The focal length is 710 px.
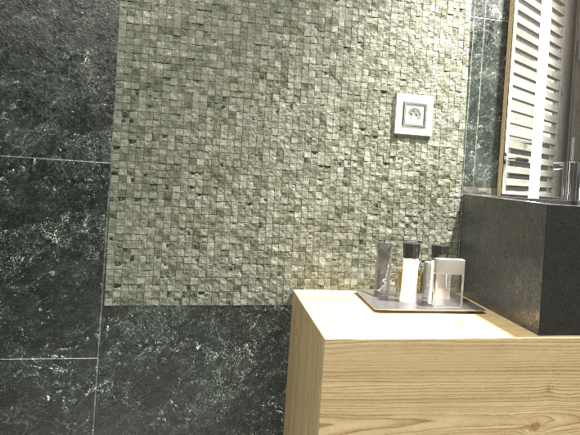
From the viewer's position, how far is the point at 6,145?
2127mm

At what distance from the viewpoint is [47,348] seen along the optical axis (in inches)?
85.7

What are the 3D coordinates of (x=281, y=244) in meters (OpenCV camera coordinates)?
(-0.02, 0.08, 2.22)

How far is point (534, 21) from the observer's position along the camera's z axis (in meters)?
2.20

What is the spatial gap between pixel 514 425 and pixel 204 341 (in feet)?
3.16

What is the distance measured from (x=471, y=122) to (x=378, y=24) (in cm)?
43

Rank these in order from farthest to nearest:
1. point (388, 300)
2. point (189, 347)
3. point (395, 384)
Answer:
1. point (189, 347)
2. point (388, 300)
3. point (395, 384)

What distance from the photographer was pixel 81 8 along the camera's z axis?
2117mm

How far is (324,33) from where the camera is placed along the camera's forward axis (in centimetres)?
219

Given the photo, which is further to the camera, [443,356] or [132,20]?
[132,20]

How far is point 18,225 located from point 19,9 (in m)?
0.58

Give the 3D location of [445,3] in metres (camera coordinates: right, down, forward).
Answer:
(0.49, -0.68, 2.21)

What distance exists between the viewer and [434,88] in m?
2.23

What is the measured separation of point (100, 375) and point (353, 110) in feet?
3.44

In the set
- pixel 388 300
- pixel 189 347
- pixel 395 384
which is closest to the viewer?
pixel 395 384

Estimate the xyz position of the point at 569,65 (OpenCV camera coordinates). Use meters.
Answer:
(0.92, -0.50, 2.23)

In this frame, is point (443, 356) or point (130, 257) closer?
point (443, 356)

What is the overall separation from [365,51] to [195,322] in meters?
0.95

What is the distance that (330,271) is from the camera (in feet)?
7.34

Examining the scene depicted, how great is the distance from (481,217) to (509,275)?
0.89 ft

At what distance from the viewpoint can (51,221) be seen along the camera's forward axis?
7.06 ft

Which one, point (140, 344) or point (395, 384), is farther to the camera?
point (140, 344)

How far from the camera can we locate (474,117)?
2.25 meters
